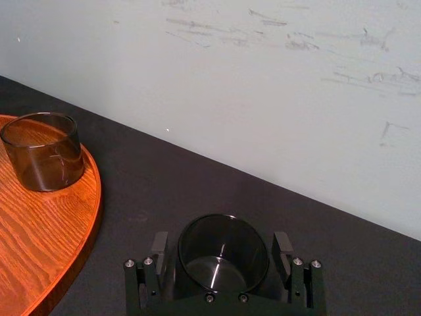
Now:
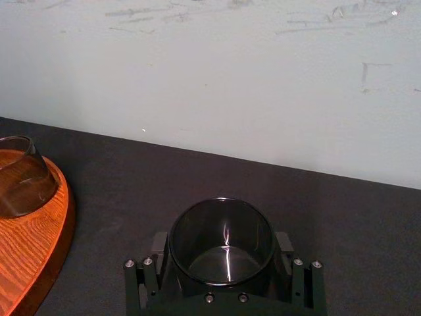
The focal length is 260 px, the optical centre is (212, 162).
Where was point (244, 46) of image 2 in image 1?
[289, 82]
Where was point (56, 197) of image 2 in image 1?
[83, 179]
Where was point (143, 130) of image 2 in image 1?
[167, 129]
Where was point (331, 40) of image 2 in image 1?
[366, 97]
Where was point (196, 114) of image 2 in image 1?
[225, 127]
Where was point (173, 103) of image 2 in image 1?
[207, 113]
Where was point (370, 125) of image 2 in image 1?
[378, 173]
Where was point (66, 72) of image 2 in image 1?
[106, 58]
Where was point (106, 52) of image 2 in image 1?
[154, 52]
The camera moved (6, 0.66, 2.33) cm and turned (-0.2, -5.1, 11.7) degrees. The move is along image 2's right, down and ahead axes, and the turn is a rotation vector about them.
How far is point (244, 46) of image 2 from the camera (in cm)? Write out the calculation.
Same point in image 1: (289, 82)
Lens distortion: small
Without the rotation = (289, 82) rotated by (0.2, 5.1, -11.7) degrees = (296, 62)
Parallax in x = 296 − 244 = 52 px
Pixels from centre = 296 − 212 = 84 px
Depth = (focal length × move right − pixels from centre × move ahead) / parallax = (260 × 6 − 84 × 2.33) / 52 = (1560 − 195.72) / 52 = 1364.28 / 52 = 26.2 cm
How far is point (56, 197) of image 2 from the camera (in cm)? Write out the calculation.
Same point in image 1: (83, 179)
Lens distortion: small
Without the rotation = (83, 179) rotated by (0.2, 5.1, -11.7) degrees = (116, 200)
Parallax in x = 116 − 56 = 60 px
Pixels from centre = 116 − 212 = -96 px
Depth = (focal length × move right − pixels from centre × move ahead) / parallax = (260 × 6 − (-96) × 2.33) / 60 = (1560 − (-223.68)) / 60 = 1783.68 / 60 = 29.7 cm
